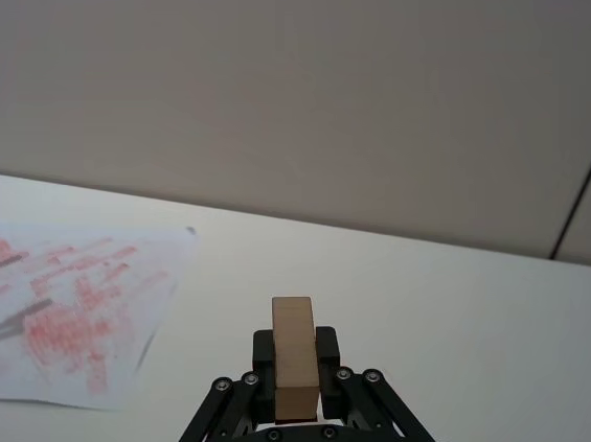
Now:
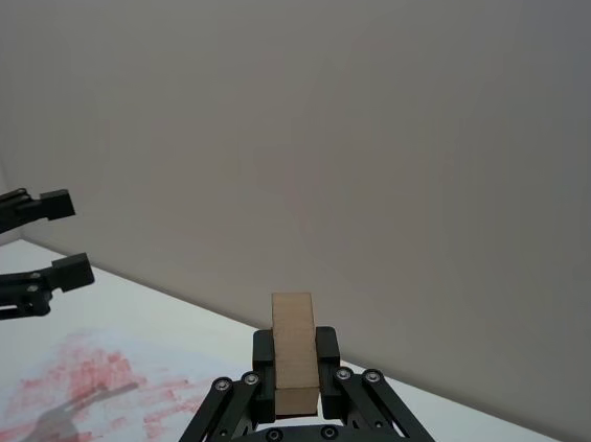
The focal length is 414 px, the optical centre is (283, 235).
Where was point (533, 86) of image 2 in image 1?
out of view
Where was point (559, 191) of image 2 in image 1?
[370, 9]
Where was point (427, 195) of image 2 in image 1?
[266, 30]
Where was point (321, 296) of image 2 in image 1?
[191, 152]
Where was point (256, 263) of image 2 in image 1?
[124, 130]
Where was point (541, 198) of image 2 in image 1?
[357, 18]
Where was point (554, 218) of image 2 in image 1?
[370, 37]
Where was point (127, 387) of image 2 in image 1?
[8, 260]
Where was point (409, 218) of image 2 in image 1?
[254, 56]
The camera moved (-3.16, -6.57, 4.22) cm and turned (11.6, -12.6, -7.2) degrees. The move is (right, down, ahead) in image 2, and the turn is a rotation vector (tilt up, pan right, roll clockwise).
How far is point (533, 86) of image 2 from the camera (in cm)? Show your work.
In image 1: out of view, so can't triangulate
Depth by eye ~ 25.9 cm
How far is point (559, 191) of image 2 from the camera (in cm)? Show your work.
In image 1: (370, 9)
Lens distortion: small
With the camera's turn undone = (370, 9) rotated by (-11.6, 12.6, 7.2) degrees = (483, 113)
Parallax in y = 113 - 191 = -78 px
Pixels from centre = 113 - 235 = -122 px
Depth = (focal length * move down - pixels from centre * move ahead) / parallax = (414 * (-6.57) - (-122) * 4.22) / (-78) = (-2719.98 - (-514.84)) / (-78) = -2205.14 / (-78) = 28.3 cm
